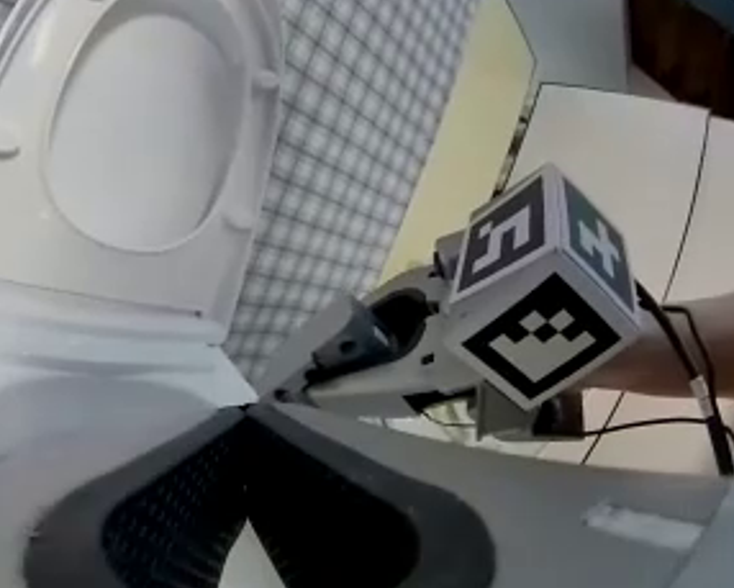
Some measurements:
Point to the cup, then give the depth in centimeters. I don't see the cup anywhere in the frame.
